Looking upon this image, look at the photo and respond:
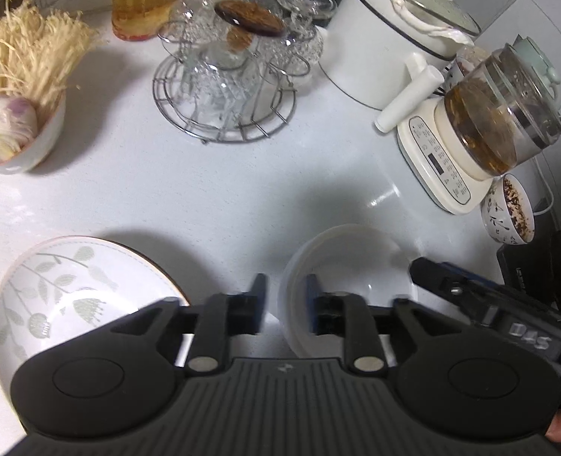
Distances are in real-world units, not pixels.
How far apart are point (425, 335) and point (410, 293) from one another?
0.404 feet

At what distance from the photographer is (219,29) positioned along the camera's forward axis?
0.577 ft

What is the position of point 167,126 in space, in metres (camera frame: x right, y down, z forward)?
(-0.117, -0.103, 0.261)

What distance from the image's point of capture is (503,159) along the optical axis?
0.292m

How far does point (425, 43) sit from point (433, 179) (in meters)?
0.169

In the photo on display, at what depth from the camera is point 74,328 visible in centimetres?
17.5

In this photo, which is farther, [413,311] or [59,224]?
[59,224]

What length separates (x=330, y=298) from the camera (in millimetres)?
109

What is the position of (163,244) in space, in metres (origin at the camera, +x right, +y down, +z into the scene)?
(-0.102, 0.015, 0.230)

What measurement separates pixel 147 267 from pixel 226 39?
0.178 metres

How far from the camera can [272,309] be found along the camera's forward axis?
241 mm

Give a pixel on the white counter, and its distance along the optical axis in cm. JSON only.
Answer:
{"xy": [250, 190], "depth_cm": 27.0}

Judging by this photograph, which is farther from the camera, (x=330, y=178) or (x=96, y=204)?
(x=330, y=178)

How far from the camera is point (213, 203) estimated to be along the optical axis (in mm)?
255

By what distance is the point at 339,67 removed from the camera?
12.82 inches

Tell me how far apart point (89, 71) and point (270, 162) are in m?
0.259

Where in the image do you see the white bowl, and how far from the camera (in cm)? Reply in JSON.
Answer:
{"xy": [348, 265], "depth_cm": 19.4}

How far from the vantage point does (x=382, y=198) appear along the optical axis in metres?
0.319

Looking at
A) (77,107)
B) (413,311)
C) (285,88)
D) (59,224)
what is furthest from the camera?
(285,88)
